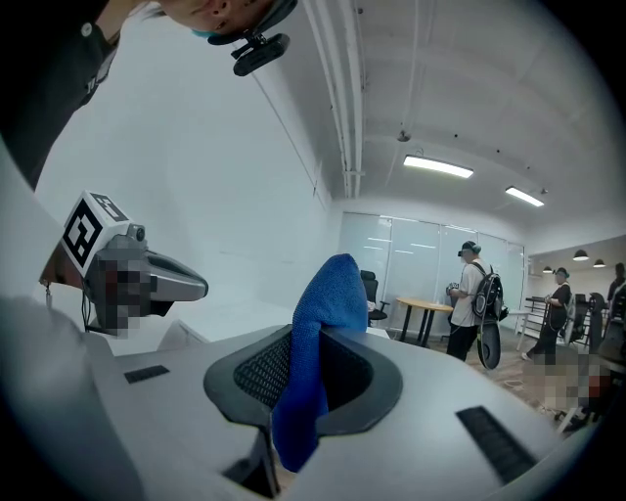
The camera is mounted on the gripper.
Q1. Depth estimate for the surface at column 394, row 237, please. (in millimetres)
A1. about 2783 mm

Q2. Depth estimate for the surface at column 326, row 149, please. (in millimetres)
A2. about 2219 mm

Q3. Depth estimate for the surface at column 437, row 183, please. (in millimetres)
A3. about 2572 mm

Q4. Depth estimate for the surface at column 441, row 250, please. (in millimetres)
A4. about 2466 mm

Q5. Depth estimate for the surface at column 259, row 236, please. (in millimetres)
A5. about 1002 mm

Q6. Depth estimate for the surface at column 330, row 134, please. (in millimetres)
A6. about 2168 mm

